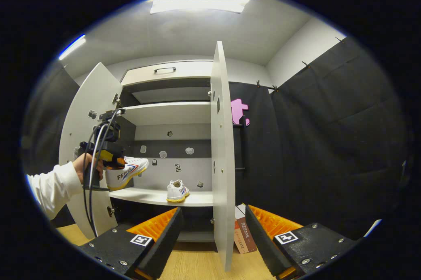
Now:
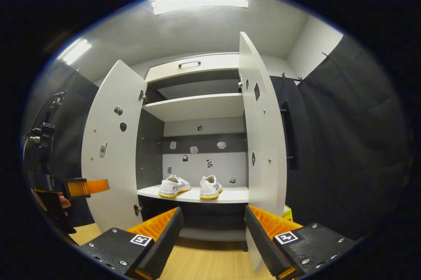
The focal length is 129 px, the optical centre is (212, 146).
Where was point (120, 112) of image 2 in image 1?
[94, 116]
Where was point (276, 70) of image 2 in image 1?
[252, 77]
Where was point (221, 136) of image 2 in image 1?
[190, 142]
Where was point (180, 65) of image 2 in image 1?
[156, 70]
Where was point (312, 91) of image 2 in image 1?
[284, 100]
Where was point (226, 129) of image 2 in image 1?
[195, 135]
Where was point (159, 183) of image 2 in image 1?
[129, 186]
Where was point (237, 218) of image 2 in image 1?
[205, 220]
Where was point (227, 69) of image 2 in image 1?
[200, 77]
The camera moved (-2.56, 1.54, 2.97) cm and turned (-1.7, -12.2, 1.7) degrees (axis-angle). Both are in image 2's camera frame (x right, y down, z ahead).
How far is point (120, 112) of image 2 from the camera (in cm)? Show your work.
Match in image 1: (94, 116)
Lens distortion: too large to triangulate
Depth by eye ≈ 39.2 cm
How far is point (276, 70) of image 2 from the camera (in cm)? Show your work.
Match in image 1: (252, 77)
Lens distortion: too large to triangulate
Depth by eye ≈ 146.0 cm
